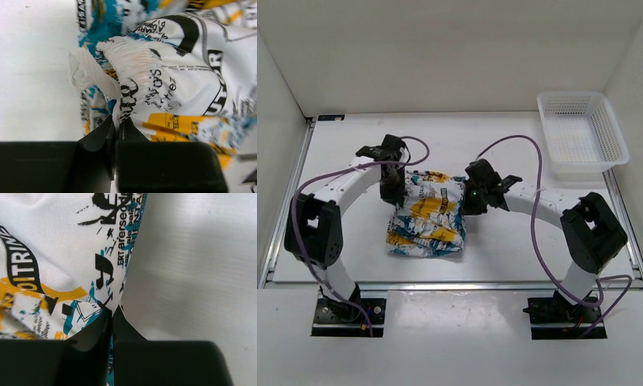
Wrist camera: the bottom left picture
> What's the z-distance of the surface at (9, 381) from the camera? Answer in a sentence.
The surface at (9, 381) appears at a camera distance of 1.1 inches.
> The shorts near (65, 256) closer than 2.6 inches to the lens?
no
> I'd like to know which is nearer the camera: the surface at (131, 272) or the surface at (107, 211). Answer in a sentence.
Measured from the camera, the closer of the surface at (131, 272) and the surface at (107, 211) is the surface at (107, 211).
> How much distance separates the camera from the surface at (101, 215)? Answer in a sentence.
From the viewpoint of this photo, the surface at (101, 215) is 4.5 inches away.
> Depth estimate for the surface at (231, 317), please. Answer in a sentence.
From the lens, the surface at (231, 317) is about 6.3 inches away.
